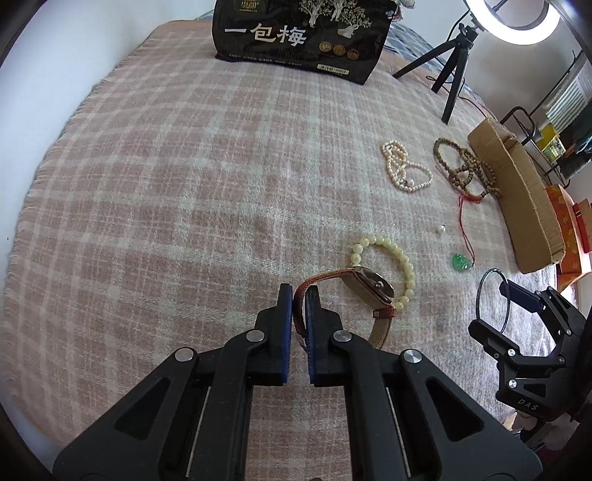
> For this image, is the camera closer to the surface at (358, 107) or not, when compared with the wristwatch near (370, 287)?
no
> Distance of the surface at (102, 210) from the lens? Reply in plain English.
The camera is separated from the surface at (102, 210) by 5.5 inches.
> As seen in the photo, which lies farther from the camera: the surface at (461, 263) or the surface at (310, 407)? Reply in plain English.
Of the surface at (461, 263) and the surface at (310, 407), the one farther from the camera is the surface at (461, 263).
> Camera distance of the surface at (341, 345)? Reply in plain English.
The distance between the lens and the surface at (341, 345) is 2.9 inches.
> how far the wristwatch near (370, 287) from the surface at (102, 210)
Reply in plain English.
From the wristwatch near (370, 287) to the surface at (102, 210) it is 8.4 inches.
